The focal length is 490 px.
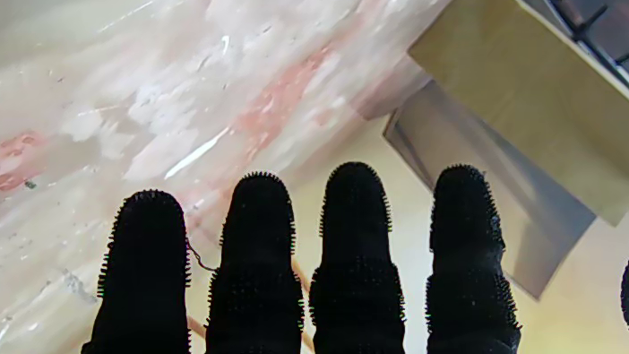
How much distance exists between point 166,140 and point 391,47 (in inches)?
10.19

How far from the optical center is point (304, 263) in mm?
690

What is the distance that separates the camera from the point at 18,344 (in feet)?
1.024

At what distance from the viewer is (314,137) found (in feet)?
1.633

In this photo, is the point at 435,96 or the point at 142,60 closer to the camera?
the point at 142,60

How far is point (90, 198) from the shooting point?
0.229 metres

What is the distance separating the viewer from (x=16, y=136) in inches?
6.22

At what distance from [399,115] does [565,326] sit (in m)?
0.433

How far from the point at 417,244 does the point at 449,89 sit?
0.312m

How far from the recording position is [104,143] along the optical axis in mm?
199

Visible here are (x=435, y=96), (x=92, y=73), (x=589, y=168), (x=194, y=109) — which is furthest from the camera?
(x=435, y=96)

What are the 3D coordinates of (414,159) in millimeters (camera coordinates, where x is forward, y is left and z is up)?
(777, -162, 27)

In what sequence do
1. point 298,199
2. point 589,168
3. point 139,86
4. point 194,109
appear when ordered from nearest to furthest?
point 139,86
point 194,109
point 589,168
point 298,199

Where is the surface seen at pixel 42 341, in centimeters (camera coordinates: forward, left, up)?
(34.7, 17.8, -10.8)

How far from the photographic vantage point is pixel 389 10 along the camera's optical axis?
34.3 cm

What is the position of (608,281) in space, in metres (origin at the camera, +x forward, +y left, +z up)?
(0.803, -0.508, -0.182)

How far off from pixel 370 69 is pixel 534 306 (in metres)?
0.525

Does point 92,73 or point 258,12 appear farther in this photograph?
point 258,12

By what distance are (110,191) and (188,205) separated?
0.372ft

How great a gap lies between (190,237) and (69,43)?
0.989 ft

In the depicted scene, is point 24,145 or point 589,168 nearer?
point 24,145

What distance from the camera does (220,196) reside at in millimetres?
402

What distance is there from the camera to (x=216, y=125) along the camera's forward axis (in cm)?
27.3
